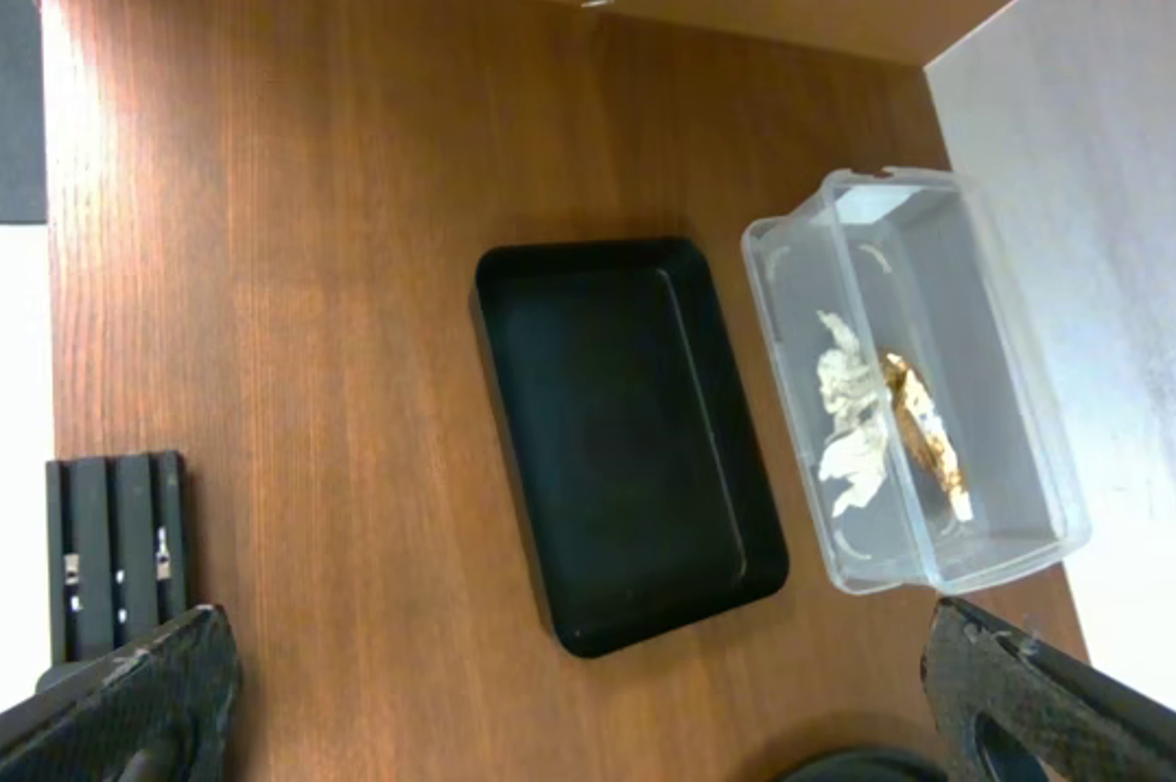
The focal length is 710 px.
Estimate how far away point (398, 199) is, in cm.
49.6
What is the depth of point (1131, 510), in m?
0.638
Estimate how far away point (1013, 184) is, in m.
0.718
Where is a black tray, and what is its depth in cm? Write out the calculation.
Position in the image: (637, 468)
Endpoints: (576, 246), (678, 625)
Apparent size = sqrt((678 - 576)**2 + (625 - 246)**2) = 392 px
True size ~ 28.3 cm
Depth = focal length * true size / apparent size = 710 * 28.3 / 392 = 51.3 cm
